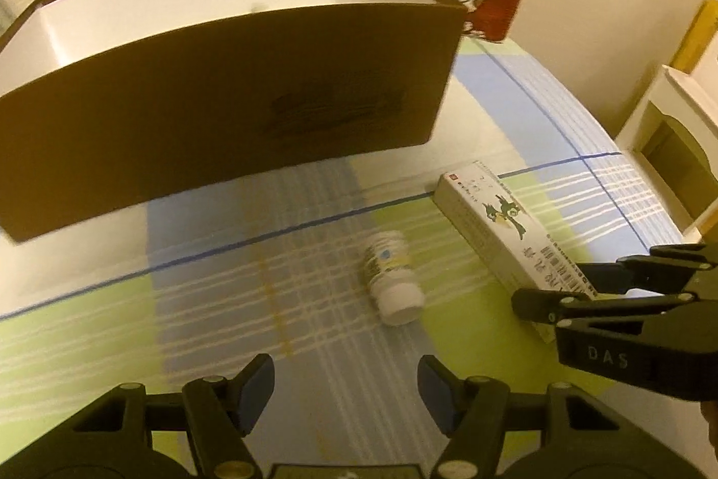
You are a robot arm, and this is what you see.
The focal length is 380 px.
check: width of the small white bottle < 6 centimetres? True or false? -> true
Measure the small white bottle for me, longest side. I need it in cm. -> 5.2
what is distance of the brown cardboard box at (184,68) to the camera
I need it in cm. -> 16.3
